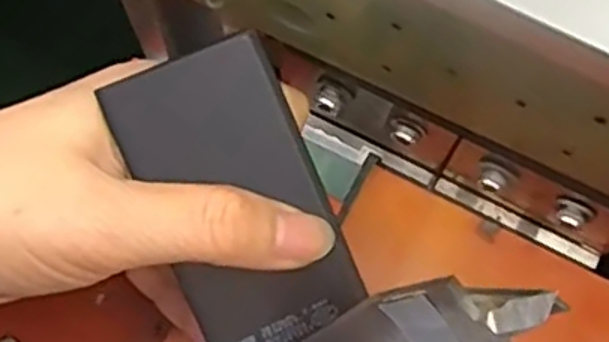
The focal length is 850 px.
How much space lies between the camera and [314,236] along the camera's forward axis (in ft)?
0.71

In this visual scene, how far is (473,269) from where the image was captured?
278 mm

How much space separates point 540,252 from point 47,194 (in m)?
0.17

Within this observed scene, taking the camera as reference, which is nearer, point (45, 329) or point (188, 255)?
point (188, 255)

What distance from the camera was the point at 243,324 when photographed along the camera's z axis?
22.1 cm

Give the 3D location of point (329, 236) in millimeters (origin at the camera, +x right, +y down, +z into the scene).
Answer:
(6, 17, 218)

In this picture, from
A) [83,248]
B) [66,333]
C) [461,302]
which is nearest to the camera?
[461,302]

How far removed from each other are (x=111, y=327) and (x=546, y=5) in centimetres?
18.1

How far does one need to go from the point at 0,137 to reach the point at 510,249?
0.541ft

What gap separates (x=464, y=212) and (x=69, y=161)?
140 millimetres

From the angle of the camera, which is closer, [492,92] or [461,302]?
[461,302]

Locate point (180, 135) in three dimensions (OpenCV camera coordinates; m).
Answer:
(-0.031, -0.009, 0.212)

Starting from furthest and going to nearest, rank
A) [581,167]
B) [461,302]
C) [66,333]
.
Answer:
[66,333], [581,167], [461,302]

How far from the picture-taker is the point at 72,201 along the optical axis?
7.76 inches

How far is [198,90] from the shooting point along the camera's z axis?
8.39 inches

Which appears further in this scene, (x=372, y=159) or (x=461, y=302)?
(x=372, y=159)

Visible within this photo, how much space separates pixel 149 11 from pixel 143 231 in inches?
3.61

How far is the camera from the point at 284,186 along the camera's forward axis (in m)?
0.22

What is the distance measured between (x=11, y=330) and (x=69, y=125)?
0.10 metres

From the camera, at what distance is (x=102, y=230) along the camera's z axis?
195 millimetres

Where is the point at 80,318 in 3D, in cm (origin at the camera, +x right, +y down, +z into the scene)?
(-7.5, 4.9, 28.3)

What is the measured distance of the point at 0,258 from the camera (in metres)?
0.20

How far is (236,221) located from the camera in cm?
20.3
